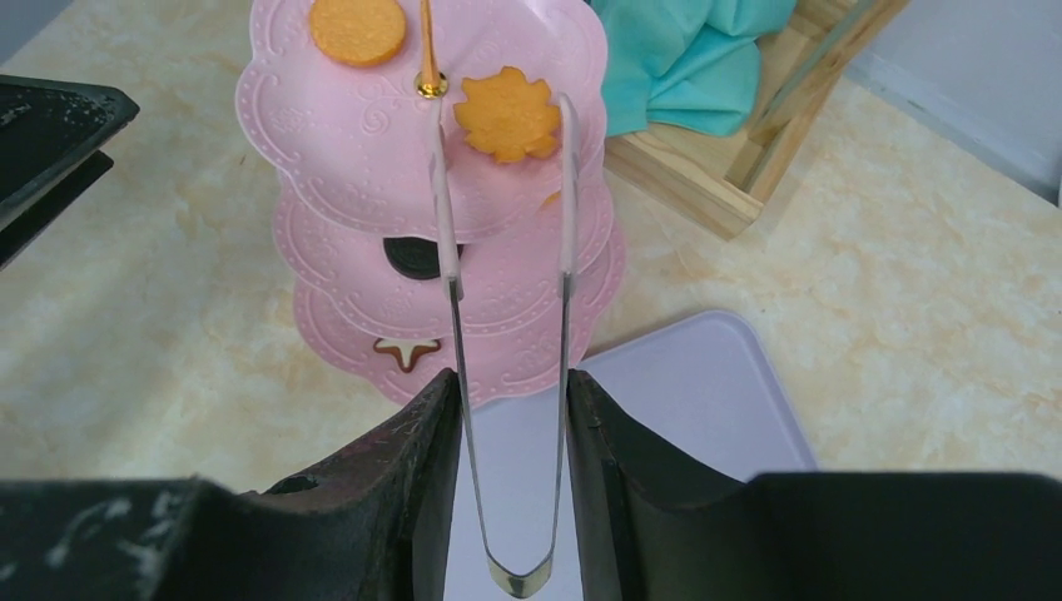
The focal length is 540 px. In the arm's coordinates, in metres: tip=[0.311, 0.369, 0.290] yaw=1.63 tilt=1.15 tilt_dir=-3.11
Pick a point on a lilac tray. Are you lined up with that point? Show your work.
Lilac tray: pixel (688, 376)
Going straight down, the gripper lands at: (497, 429)
Offset right in the picture ≈ 0.150 m
Offset up in the picture ≈ 0.042 m
Picture right, in the arm's axes = (cos(yaw), sin(yaw)) = (cos(1.63), sin(1.63)) = (-0.059, 0.998)
Picture up, in the arm's axes = (-sin(yaw), cos(yaw)) = (-0.998, -0.059)
Move = offset right * picture right + offset up * picture up = 0.150 * (-0.059, 0.998) + 0.042 * (-0.998, -0.059) = (-0.051, 0.147) m
Goal = tip + move = (0.311, 0.369) + (-0.051, 0.147) = (0.260, 0.516) m
Length of the move = sqrt((-0.051)^2 + 0.147^2) = 0.156 m
Lined up (within 0.02 m)? 0.156 >= 0.02, so no
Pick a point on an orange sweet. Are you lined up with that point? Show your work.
Orange sweet: pixel (356, 25)
Going straight down, the gripper lands at: (497, 429)
Offset right in the picture ≈ -0.069 m
Offset up in the picture ≈ 0.160 m
Picture right, in the arm's axes = (cos(yaw), sin(yaw)) = (cos(1.63), sin(1.63)) = (-0.059, 0.998)
Picture up, in the arm's axes = (-sin(yaw), cos(yaw)) = (-0.998, -0.059)
Move = offset right * picture right + offset up * picture up = -0.069 * (-0.059, 0.998) + 0.160 * (-0.998, -0.059) = (-0.156, -0.078) m
Goal = tip + move = (0.311, 0.369) + (-0.156, -0.078) = (0.155, 0.291) m
Length of the move = sqrt((-0.156)^2 + (-0.078)^2) = 0.174 m
Lined up (within 0.02 m)? 0.174 >= 0.02, so no
